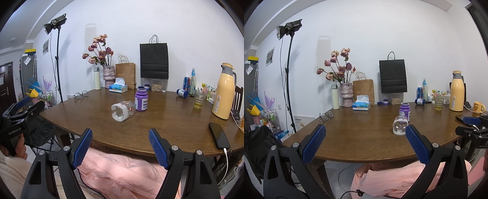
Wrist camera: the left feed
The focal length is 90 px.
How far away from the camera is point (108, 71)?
3.023 feet

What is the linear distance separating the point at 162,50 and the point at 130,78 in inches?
16.65

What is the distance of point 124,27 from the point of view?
30.96 inches

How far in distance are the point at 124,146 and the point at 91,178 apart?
162 mm

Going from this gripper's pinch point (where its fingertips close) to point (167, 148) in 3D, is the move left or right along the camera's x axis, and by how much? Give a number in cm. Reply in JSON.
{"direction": "right", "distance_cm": 4.2}

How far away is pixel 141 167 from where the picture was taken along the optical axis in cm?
21.2

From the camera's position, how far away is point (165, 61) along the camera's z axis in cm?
66.9

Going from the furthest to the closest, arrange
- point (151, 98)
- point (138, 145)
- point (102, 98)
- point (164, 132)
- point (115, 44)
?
point (115, 44) > point (102, 98) > point (151, 98) > point (164, 132) > point (138, 145)

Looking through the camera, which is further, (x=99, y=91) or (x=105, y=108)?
(x=99, y=91)

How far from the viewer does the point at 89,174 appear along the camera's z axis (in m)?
0.224

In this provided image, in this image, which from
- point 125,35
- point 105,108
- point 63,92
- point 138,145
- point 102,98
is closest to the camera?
point 138,145

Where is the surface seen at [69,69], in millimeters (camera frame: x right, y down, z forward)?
(-808, -544, 1262)

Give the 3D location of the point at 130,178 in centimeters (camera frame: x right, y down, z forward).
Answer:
(2.3, 17.8, 17.0)

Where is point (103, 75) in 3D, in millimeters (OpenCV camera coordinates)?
(-177, -297, 959)

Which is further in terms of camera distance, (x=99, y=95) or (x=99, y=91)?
(x=99, y=91)

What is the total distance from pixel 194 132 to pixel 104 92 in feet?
2.490

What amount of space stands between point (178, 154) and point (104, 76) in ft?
3.207

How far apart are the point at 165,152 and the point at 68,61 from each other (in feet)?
5.290

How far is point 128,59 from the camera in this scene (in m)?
0.915

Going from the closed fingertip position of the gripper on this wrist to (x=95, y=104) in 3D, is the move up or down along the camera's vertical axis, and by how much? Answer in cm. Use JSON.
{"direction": "up", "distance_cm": 3.1}

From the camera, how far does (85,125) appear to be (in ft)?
1.110

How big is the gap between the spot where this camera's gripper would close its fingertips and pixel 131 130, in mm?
191

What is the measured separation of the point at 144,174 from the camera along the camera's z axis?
187 mm

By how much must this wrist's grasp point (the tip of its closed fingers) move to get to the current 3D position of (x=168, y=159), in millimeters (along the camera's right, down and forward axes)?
(39, 10, -70)

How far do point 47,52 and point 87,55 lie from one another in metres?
1.437

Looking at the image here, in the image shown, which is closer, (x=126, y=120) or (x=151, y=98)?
(x=126, y=120)

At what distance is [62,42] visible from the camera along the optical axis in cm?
114.6
